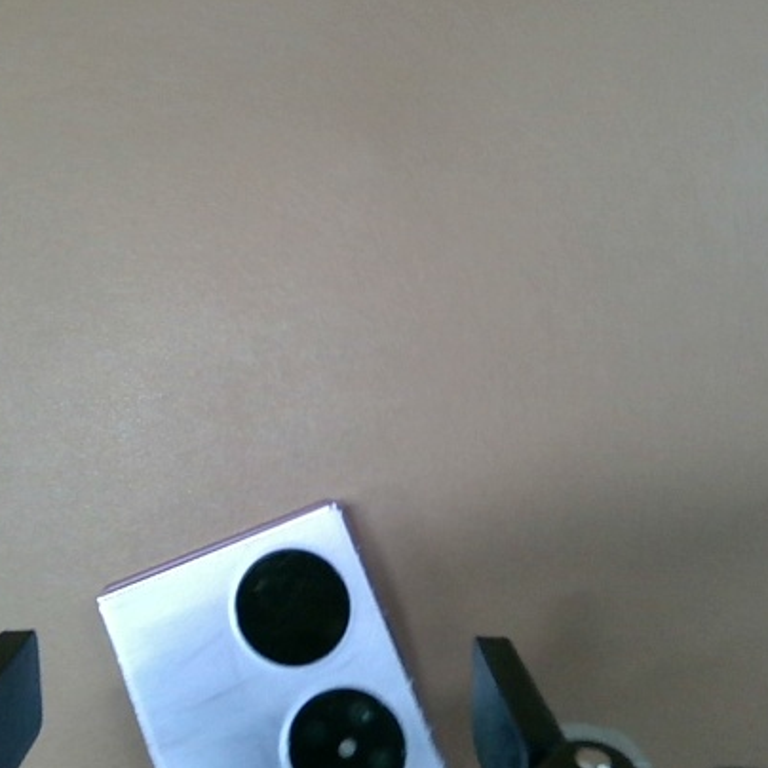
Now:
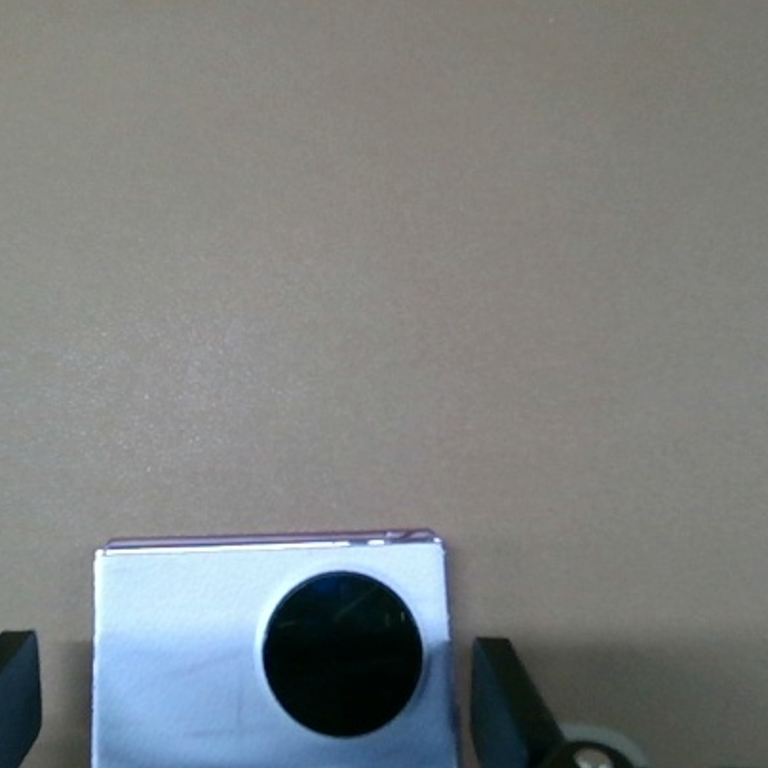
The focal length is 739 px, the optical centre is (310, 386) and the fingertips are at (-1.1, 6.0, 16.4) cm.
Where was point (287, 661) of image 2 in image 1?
[257, 623]
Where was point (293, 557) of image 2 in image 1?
[239, 552]
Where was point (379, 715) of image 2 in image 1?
[332, 639]
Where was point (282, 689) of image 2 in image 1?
[259, 643]
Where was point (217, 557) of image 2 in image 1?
[184, 572]
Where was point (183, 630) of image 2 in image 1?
[179, 635]
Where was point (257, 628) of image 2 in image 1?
[228, 609]
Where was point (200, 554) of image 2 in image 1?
[171, 574]
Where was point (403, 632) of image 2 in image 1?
[330, 576]
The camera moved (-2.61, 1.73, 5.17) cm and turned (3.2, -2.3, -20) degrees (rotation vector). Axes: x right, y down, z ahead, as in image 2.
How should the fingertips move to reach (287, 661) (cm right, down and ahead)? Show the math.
In image 1: (257, 623)
Lens distortion: small
With the camera's turn undone = (257, 623) rotated by (-3.2, 2.3, 20) degrees = (199, 639)
Disparity in x = 199 − 287 = -88 px
Pixels from centre = 199 − 310 = -111 px
Depth = (focal length × move right − pixels from centre × move ahead) ÷ disparity = (739 × (-2.61) − (-111) × 5.17) ÷ (-88) = (-1928.79 − (-573.87)) ÷ (-88) = -1354.92 ÷ (-88) = 15.4 cm
Right of the camera = (x − centre x) × depth ÷ focal length = (287 − 310) × 15.4 ÷ 739 = -0.5 cm
Down from the camera = (y − centre y) × depth ÷ focal length = (661 − 386) × 15.4 ÷ 739 = 5.7 cm
Offset = (right, down, depth) − fingertips = (-0.5, 5.7, 15.4) − (-1.1, 6.0, 16.4) = (0.6, -0.3, -1.0) cm
Between the fingers? yes
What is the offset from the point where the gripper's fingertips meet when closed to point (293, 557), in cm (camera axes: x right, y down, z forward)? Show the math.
In image 1: (239, 552)
Lens distortion: small
With the camera's turn undone = (239, 552) rotated by (-3.2, 2.3, 20) degrees = (207, 565)
Disparity in x = 207 − 293 = -86 px
Pixels from centre = 207 − 310 = -103 px
Depth = (focal length × move right − pixels from centre × move ahead) ÷ disparity = (739 × (-2.61) − (-103) × 5.17) ÷ (-86) = (-1928.79 − (-532.51)) ÷ (-86) = -1396.28 ÷ (-86) = 16.2 cm
Right of the camera = (x − centre x) × depth ÷ focal length = (293 − 310) × 16.2 ÷ 739 = -0.4 cm
Down from the camera = (y − centre y) × depth ÷ focal length = (557 − 386) × 16.2 ÷ 739 = 3.7 cm
Offset = (right, down, depth) − fingertips = (-0.4, 3.7, 16.2) − (-1.1, 6.0, 16.4) = (0.7, -2.3, -0.2) cm
Between the fingers? no
